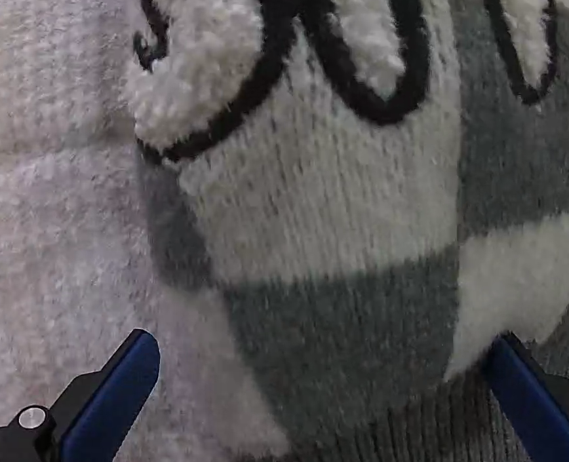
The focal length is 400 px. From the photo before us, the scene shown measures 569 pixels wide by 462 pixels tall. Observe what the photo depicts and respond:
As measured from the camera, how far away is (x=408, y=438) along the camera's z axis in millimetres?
113

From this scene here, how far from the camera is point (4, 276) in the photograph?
137mm

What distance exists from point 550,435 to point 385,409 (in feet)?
0.172

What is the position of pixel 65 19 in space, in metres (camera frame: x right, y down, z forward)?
(-0.097, -0.089, 0.137)

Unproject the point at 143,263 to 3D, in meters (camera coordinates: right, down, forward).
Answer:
(-0.051, 0.012, 0.138)

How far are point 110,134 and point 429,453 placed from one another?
16.2 cm

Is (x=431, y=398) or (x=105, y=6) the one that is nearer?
(x=431, y=398)

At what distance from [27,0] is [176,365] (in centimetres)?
17.6

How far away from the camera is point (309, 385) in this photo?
101 millimetres

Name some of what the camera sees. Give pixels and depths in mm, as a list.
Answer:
- grey-and-white checkered knit sweater (387,204): 83 mm

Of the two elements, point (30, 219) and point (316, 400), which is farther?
point (30, 219)

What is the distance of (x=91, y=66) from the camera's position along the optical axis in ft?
0.452

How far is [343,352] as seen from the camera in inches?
3.84

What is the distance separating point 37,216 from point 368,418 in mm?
140

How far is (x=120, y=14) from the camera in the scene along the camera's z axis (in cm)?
13.8

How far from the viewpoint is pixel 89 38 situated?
0.453 feet

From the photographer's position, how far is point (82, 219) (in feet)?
0.455
